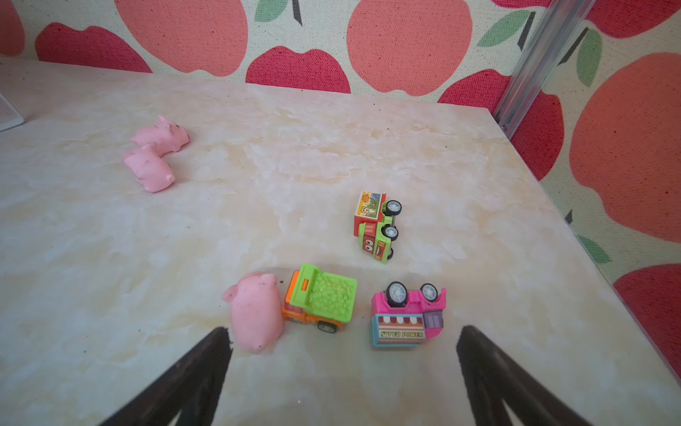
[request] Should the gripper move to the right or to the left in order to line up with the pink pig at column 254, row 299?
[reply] Left
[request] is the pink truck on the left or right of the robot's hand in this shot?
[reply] Right
